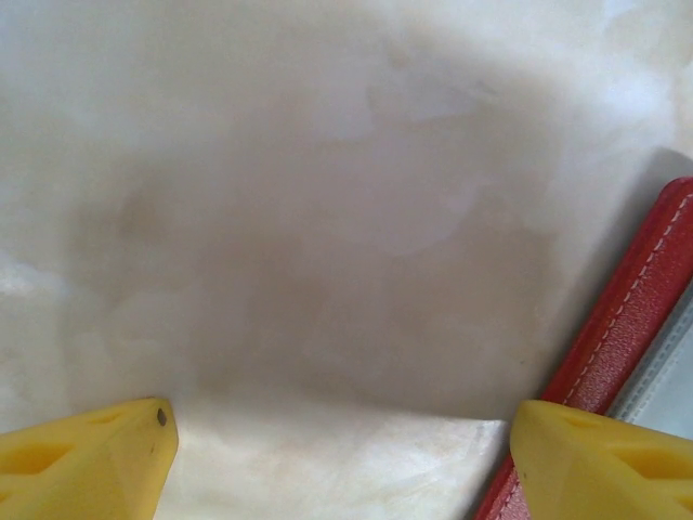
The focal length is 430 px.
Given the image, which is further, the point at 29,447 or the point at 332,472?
the point at 332,472

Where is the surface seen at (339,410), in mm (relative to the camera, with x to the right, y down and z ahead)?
(0, 33, 95)

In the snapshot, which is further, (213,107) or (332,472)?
(332,472)

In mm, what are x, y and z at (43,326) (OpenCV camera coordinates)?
(-60, 13, 85)

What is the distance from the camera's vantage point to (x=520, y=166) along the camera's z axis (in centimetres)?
8.3

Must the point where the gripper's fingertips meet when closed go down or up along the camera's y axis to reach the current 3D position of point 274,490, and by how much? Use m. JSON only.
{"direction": "down", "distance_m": 0.019}

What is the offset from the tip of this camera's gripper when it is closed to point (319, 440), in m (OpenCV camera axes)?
(-0.005, 0.006, 0.003)

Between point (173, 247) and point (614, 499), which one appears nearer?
point (614, 499)

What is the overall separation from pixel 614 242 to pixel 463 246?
0.107 ft

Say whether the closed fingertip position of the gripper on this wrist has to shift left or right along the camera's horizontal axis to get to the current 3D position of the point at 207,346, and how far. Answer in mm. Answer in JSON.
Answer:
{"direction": "left", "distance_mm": 28}

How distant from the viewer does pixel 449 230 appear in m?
0.086

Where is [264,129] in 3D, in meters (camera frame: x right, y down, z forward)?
(-0.014, -0.025, 0.078)

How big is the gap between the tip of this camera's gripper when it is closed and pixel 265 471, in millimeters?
23

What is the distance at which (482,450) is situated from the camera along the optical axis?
10.1 centimetres

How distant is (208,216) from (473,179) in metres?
0.052

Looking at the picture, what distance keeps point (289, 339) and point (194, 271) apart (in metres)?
0.024

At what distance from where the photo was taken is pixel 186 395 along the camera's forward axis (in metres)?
0.092

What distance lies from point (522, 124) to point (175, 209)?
0.224 feet

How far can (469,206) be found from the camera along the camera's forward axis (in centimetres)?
8.5

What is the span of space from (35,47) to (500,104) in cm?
8.3

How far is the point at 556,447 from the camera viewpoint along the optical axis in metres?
0.076

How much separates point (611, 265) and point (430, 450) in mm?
58

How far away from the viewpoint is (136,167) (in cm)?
7.8

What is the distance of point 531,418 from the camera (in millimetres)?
85

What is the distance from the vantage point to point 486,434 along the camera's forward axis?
0.327ft
